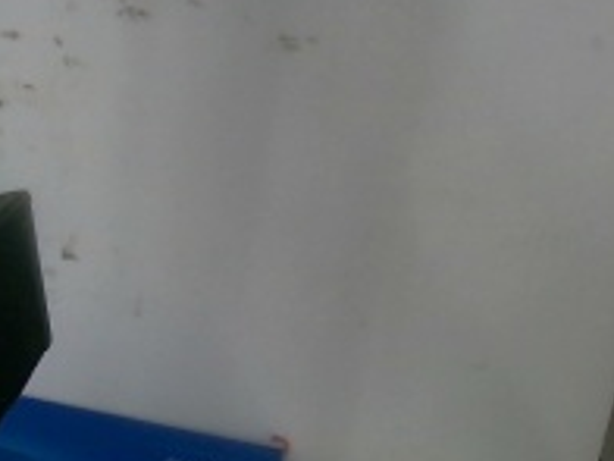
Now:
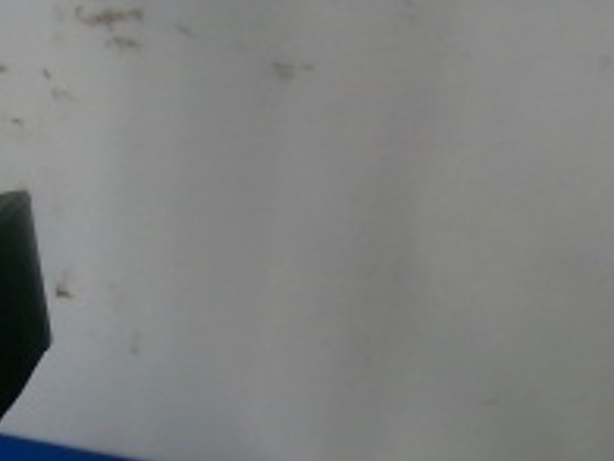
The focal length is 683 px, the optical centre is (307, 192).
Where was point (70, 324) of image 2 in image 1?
[75, 287]
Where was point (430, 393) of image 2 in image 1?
[421, 359]
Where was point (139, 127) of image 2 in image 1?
[147, 94]
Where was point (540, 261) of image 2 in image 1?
[530, 233]
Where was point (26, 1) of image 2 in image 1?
out of view
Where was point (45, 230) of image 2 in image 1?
[53, 194]
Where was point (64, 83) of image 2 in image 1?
[75, 50]
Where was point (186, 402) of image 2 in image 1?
[185, 364]
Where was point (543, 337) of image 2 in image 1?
[531, 306]
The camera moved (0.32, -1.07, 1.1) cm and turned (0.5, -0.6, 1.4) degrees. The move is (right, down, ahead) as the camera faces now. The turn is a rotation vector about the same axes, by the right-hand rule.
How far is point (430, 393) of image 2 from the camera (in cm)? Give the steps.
In image 1: (421, 359)
Lens distortion: small
Corrected for the turn = (421, 359) rotated by (-0.5, 0.6, -1.4) degrees = (433, 363)
Parallax in y = 363 - 393 = -30 px
Pixels from centre = 363 - 192 = 171 px
Depth = (focal length * move down - pixels from centre * move ahead) / parallax = (683 * (-1.07) - 171 * 1.1) / (-30) = (-730.81 - 188.1) / (-30) = -918.91 / (-30) = 30.6 cm
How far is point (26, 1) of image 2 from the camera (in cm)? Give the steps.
In image 1: out of view, so can't triangulate
Depth by eye: about 28.6 cm
